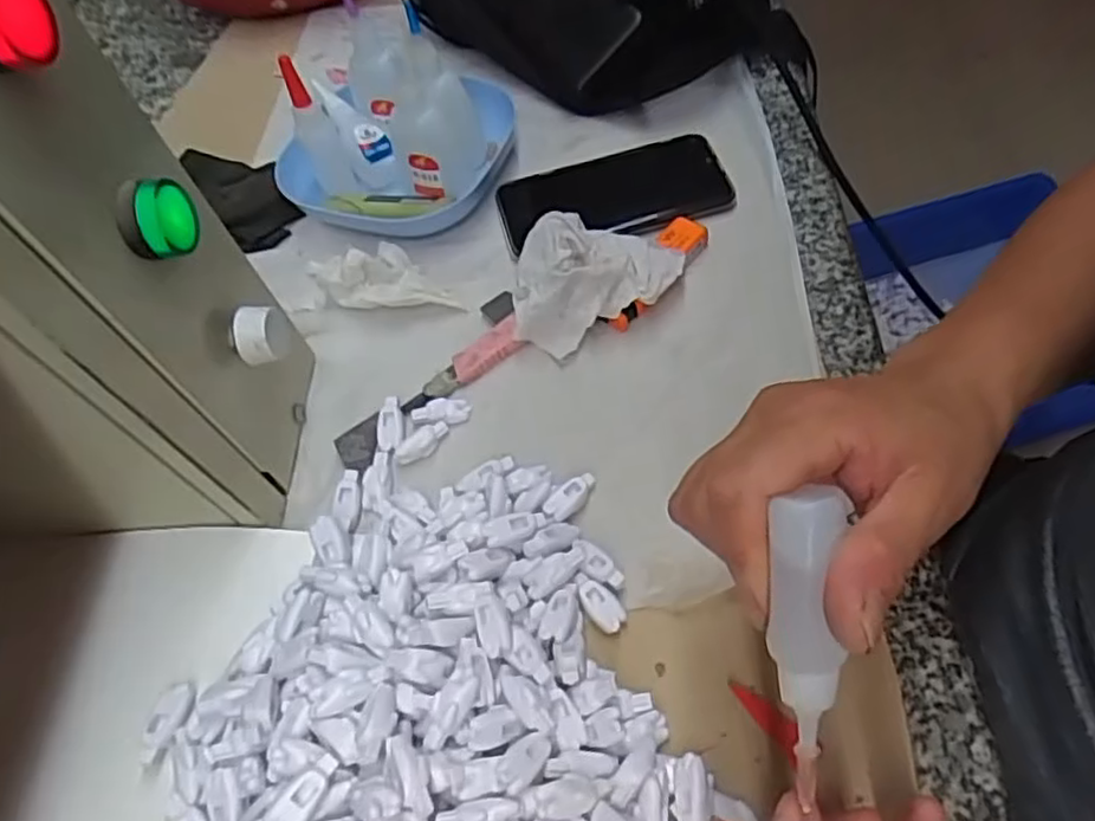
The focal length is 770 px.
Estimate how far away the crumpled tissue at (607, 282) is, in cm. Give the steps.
Endpoints: (515, 269), (685, 269)
Physical size ≈ 9.2 cm
Apparent size = 685 - 515 = 170 px
Depth = focal length * physical size / apparent size = 770 * 9.2 / 170 = 41.7 cm
